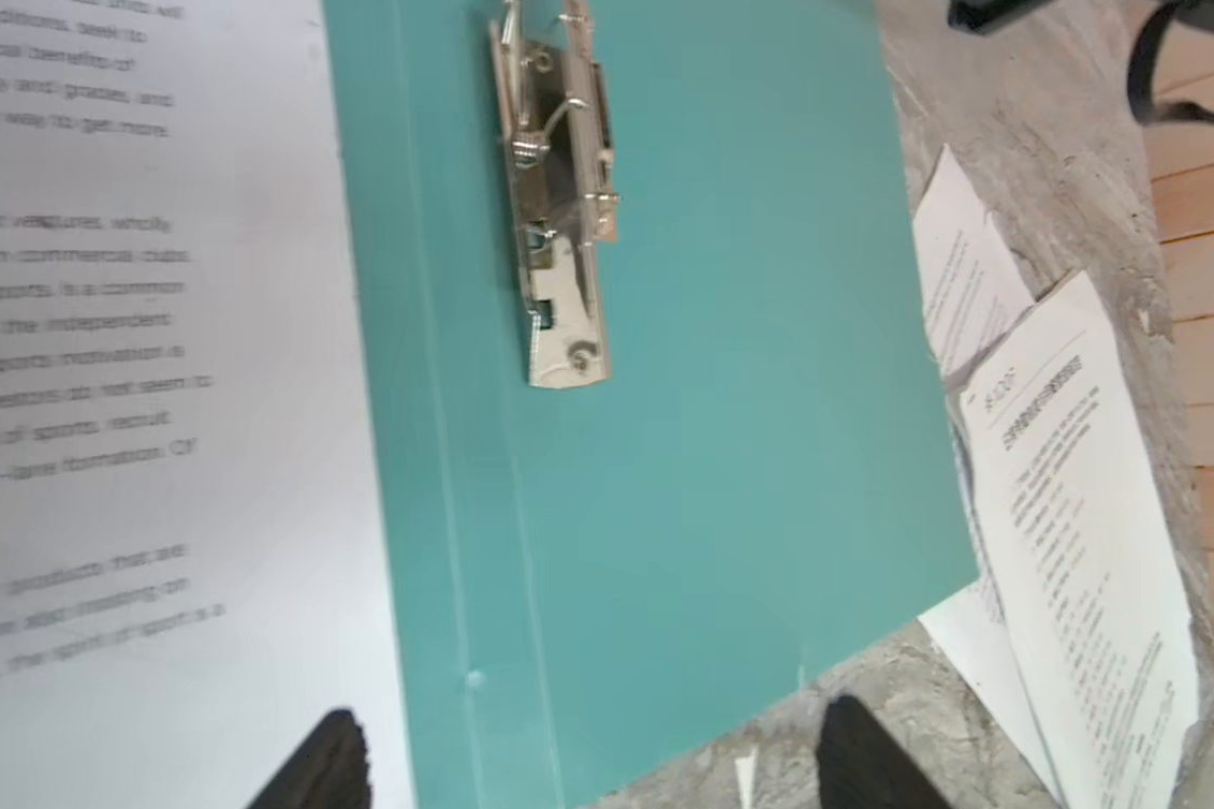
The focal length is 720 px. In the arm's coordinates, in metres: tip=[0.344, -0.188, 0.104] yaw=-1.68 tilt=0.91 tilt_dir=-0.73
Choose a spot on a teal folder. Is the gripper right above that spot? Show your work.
Teal folder: at (659, 540)
Spot straight below the gripper: (347, 644)
Gap right in the image ≈ 0.095 m
Gap up in the image ≈ 0.020 m
Image right, in the arm's axes = (cos(yaw), sin(yaw)) = (cos(-1.68), sin(-1.68)) = (-0.109, -0.994)
Image up, in the arm's axes = (-sin(yaw), cos(yaw)) = (0.994, -0.109)
Move = gap right * image right + gap up * image up = 0.095 * (-0.109, -0.994) + 0.020 * (0.994, -0.109) = (0.010, -0.097) m
Goal = tip + move = (0.344, -0.188) + (0.010, -0.097) = (0.354, -0.285) m
Distance to move = sqrt(0.010^2 + (-0.097)^2) = 0.098 m
Lined up (within 0.02 m)? 0.098 >= 0.02, so no
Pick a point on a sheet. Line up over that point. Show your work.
Sheet: at (1074, 535)
Spot straight below the gripper: (347, 644)
Gap right in the image ≈ 0.422 m
Gap up in the image ≈ 0.012 m
Image right, in the arm's axes = (cos(yaw), sin(yaw)) = (cos(-1.68), sin(-1.68)) = (-0.109, -0.994)
Image up, in the arm's axes = (-sin(yaw), cos(yaw)) = (0.994, -0.109)
Move = gap right * image right + gap up * image up = 0.422 * (-0.109, -0.994) + 0.012 * (0.994, -0.109) = (-0.034, -0.421) m
Goal = tip + move = (0.344, -0.188) + (-0.034, -0.421) = (0.310, -0.609) m
Distance to move = sqrt((-0.034)^2 + (-0.421)^2) = 0.422 m
Lined up before the move (within 0.02 m)? 0.422 >= 0.02, so no
